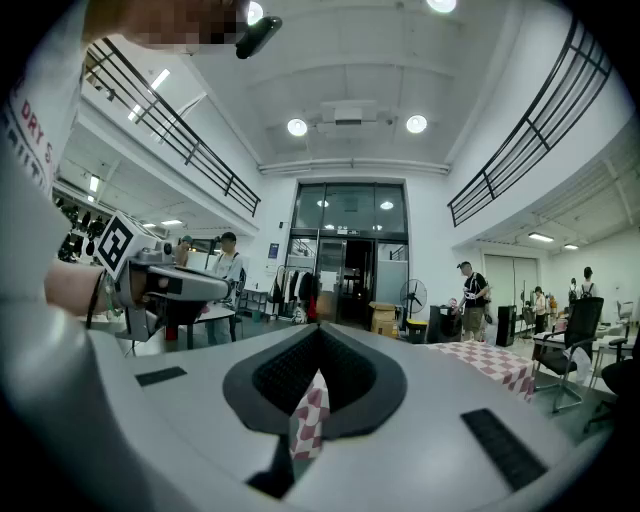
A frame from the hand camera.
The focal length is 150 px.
(1) Can you tell how far the fan at (412,297) is from the camera? (in centimetres) No need to be exact. Spell it out.
Solution: Three hundred eleven centimetres
(2) Please tell me the depth of the spot at pixel (260,123) as seen from the camera. (in centimetres) No need to be exact. Spell it out.
Solution: Three hundred seventy-seven centimetres
(3) Out of the spot at pixel (345,146) and the spot at pixel (401,126), which is closer in?
Solution: The spot at pixel (401,126)
